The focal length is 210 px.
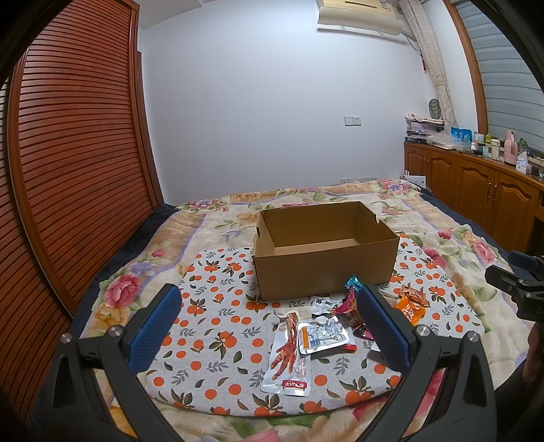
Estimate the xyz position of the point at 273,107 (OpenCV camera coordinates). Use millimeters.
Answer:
(32, -1056, 1663)

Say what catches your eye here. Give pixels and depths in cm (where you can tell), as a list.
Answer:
- clear chicken-foot pack (287, 356)
- orange-print cloth (217, 306): 44.2 cm
- slatted wooden wardrobe (68, 169)
- white-and-orange sachet (321, 334): 31.3 cm

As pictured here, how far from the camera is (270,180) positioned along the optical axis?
1.953 m

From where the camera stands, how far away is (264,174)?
192.5 cm

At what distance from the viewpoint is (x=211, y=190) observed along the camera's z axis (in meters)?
1.988

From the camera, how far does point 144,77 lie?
142.9cm

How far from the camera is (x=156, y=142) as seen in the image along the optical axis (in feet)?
5.740

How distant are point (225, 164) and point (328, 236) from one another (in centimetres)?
151.3

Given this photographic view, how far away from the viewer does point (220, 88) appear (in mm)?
1564

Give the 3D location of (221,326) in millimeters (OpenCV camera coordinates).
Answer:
(-100, 207, 386)

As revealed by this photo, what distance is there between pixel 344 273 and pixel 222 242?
492mm

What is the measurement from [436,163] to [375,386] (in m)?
1.827

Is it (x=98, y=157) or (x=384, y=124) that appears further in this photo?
(x=384, y=124)

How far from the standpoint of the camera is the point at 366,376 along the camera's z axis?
0.800ft

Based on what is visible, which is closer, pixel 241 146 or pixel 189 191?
pixel 241 146

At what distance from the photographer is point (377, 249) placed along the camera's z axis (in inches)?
15.14

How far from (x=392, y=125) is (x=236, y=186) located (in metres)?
1.703

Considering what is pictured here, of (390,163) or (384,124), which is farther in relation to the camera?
(390,163)
